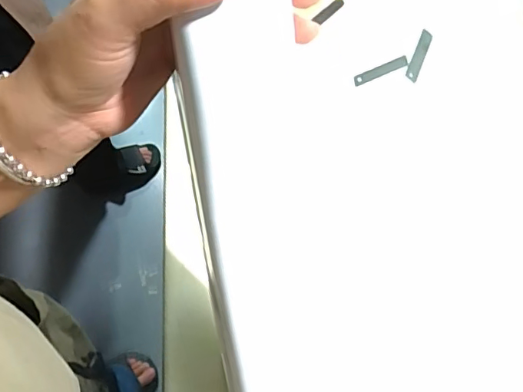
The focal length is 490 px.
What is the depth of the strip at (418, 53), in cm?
66.8
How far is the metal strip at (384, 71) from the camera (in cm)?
66.1
